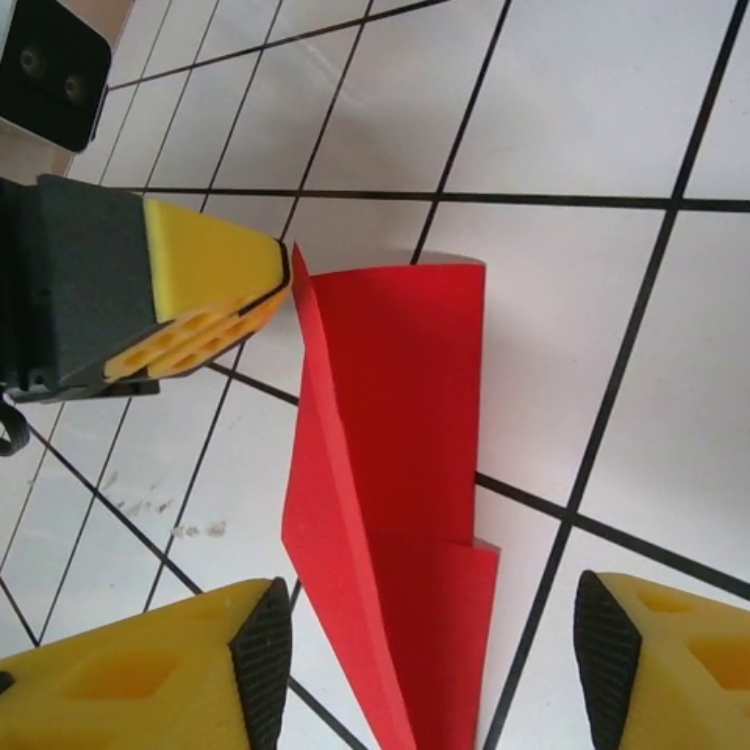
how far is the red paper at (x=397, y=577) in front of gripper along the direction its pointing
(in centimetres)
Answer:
9.1
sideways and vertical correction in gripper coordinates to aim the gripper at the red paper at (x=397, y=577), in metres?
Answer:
left: 0.010 / down: 0.082
